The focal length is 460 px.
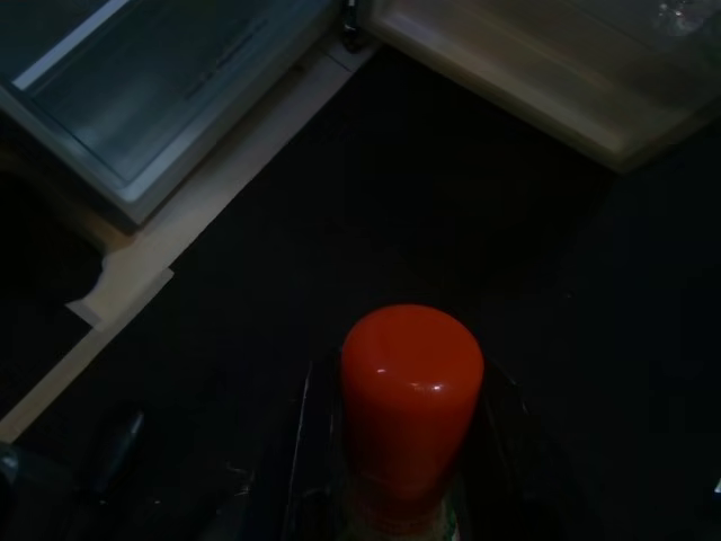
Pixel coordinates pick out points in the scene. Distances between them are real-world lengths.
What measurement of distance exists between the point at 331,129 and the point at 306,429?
2.099 feet

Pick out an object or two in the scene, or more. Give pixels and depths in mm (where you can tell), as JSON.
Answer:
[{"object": "red cap", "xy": [410, 406], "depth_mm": 72}, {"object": "dark mat", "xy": [450, 203]}]

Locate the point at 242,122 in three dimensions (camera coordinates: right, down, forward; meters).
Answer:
(-0.165, -0.197, 0.641)

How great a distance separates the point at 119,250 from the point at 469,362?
0.611 m

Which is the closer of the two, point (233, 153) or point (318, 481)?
point (318, 481)

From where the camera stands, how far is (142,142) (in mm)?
519

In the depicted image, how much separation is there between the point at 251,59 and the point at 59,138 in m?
0.255

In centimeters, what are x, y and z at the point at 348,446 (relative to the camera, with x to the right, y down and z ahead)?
(-0.2, 3.3, 8.3)

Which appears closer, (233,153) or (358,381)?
(358,381)

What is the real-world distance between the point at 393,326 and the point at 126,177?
53.7cm

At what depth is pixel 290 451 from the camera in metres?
0.069

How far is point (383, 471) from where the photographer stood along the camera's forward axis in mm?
81

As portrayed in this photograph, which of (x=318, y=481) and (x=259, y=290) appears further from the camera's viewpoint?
(x=259, y=290)

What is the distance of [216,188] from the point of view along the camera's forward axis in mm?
623

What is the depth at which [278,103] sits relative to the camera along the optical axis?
654 millimetres

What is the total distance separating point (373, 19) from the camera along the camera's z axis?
1.999 feet

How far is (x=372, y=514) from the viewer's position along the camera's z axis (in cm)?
9.0

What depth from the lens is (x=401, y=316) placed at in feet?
0.277
